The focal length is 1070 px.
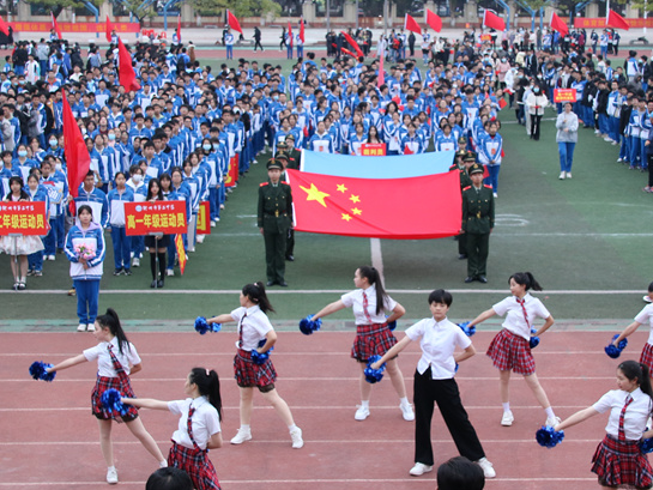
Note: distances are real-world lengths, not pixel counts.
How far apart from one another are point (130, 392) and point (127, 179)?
25.3ft

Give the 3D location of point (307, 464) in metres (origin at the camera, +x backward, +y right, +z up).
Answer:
(-9.65, -0.17, -1.99)

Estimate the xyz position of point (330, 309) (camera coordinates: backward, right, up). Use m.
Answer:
(-10.20, 0.04, -0.62)

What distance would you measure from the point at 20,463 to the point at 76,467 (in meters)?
0.53

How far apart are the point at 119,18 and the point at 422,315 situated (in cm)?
5290

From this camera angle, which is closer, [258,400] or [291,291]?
[258,400]

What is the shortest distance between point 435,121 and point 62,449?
15335 millimetres

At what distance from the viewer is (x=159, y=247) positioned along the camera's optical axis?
15.8 m

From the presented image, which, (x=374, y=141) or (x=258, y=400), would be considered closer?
(x=258, y=400)

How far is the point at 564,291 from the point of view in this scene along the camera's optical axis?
15.1m

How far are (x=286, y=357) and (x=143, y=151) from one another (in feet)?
22.1

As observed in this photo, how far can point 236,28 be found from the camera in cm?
4899

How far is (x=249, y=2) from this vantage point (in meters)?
54.5

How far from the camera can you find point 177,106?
82.4 ft

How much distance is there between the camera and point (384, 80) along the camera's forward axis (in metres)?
29.4

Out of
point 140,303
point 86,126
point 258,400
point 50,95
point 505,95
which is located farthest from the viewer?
point 505,95

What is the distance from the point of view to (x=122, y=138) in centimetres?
1968

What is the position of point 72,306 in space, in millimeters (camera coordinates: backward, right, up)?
(-15070, -3538, -855)

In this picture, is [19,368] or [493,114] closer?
[19,368]

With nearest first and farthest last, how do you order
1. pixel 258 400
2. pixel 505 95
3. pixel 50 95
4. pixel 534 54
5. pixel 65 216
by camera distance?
pixel 258 400
pixel 65 216
pixel 50 95
pixel 505 95
pixel 534 54

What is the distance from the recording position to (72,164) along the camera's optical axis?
15.9 m

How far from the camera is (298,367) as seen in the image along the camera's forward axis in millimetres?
12314

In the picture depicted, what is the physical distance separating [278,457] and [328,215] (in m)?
6.56
